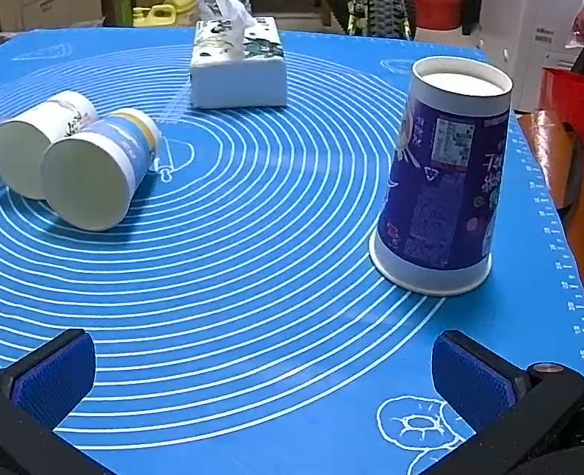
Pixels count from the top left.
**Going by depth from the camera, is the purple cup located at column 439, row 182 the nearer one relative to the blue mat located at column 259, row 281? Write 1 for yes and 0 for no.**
1

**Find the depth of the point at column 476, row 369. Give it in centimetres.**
Looks like 11cm.

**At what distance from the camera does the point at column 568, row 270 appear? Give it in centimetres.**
Roughly 34cm from the viewpoint.

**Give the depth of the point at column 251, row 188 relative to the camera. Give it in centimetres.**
40cm, roughly.

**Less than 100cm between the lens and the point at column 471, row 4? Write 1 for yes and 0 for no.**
0

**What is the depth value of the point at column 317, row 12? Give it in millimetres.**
Somewhere near 2250mm.

